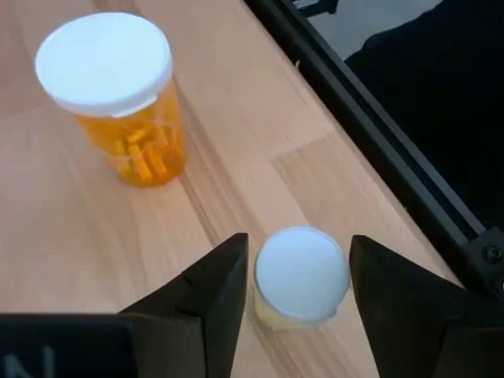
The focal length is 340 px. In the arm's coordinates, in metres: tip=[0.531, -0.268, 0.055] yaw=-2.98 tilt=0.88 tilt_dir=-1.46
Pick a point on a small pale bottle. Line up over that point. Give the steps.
Small pale bottle: at (297, 275)
Spot straight below the gripper: (301, 252)
Error right in the image ≈ -0.003 m
Error up in the image ≈ -0.012 m
Image right, in the arm's axes = (cos(yaw), sin(yaw)) = (cos(-2.98), sin(-2.98)) = (-0.987, -0.161)
Image up, in the arm's axes = (-sin(yaw), cos(yaw)) = (0.161, -0.987)
Move = error right × image right + error up × image up = -0.003 × (-0.987, -0.161) + (-0.012) × (0.161, -0.987) = (0.001, 0.012) m
New position = tip + move = (0.531, -0.268) + (0.001, 0.012) = (0.532, -0.256) m
Distance to move = √(0.001² + 0.012²) = 0.012 m
Lined up before the move (within 0.02 m)? 0.012 < 0.02, so yes
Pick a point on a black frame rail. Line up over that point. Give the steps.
Black frame rail: at (392, 158)
Spot straight below the gripper: (301, 252)
Error right in the image ≈ 0.059 m
Error up in the image ≈ 0.070 m
Image right, in the arm's axes = (cos(yaw), sin(yaw)) = (cos(-2.98), sin(-2.98)) = (-0.987, -0.161)
Image up, in the arm's axes = (-sin(yaw), cos(yaw)) = (0.161, -0.987)
Move = error right × image right + error up × image up = 0.059 × (-0.987, -0.161) + 0.070 × (0.161, -0.987) = (-0.047, -0.079) m
New position = tip + move = (0.531, -0.268) + (-0.047, -0.079) = (0.484, -0.347) m
Distance to move = √((-0.047)² + (-0.079)²) = 0.092 m
Lined up before the move (within 0.02 m)? 0.092 ≥ 0.02, so no
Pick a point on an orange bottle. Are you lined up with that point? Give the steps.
Orange bottle: at (110, 100)
Spot straight below the gripper: (301, 252)
Error right in the image ≈ -0.064 m
Error up in the image ≈ 0.046 m
Image right, in the arm's axes = (cos(yaw), sin(yaw)) = (cos(-2.98), sin(-2.98)) = (-0.987, -0.161)
Image up, in the arm's axes = (-sin(yaw), cos(yaw)) = (0.161, -0.987)
Move = error right × image right + error up × image up = -0.064 × (-0.987, -0.161) + 0.046 × (0.161, -0.987) = (0.071, -0.035) m
New position = tip + move = (0.531, -0.268) + (0.071, -0.035) = (0.602, -0.303) m
Distance to move = √(0.071² + (-0.035)²) = 0.079 m
Lined up (within 0.02 m)? 0.079 ≥ 0.02, so no
